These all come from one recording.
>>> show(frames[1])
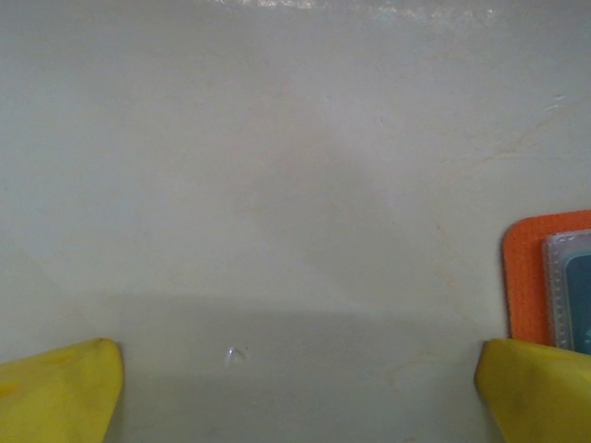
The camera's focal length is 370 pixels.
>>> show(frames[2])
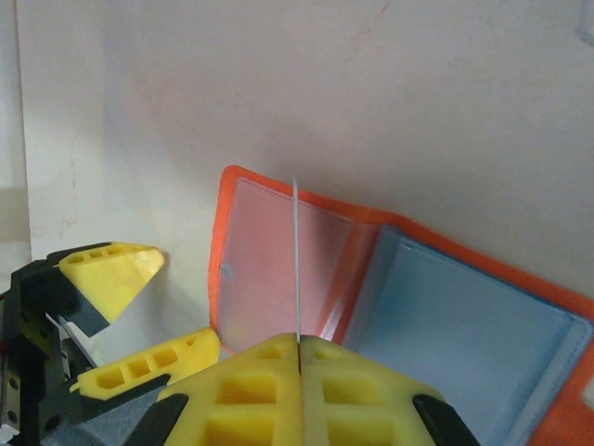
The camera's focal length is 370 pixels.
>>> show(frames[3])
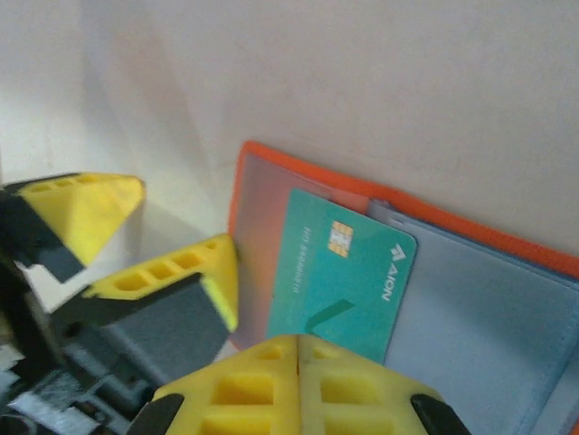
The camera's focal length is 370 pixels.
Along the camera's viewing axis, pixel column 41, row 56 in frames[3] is 33 centimetres out.
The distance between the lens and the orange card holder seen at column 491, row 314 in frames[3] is 10 centimetres.
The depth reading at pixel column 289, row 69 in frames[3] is 15 centimetres.
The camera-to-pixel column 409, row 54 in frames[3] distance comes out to 11 centimetres.
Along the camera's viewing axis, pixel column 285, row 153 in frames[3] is 15 centimetres out.
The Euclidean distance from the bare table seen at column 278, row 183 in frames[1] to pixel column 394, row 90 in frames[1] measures 4 centimetres.
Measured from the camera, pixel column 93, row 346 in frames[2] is 41 centimetres away.
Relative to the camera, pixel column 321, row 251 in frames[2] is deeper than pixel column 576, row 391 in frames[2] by 5 centimetres.
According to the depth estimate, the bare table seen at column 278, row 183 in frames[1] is 9 centimetres from the camera.
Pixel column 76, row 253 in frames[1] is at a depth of 9 centimetres.
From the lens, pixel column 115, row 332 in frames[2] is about 36 centimetres away.
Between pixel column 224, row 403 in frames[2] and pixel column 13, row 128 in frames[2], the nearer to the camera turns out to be pixel column 224, row 403 in frames[2].
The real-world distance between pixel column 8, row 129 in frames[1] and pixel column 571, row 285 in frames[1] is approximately 15 centimetres.
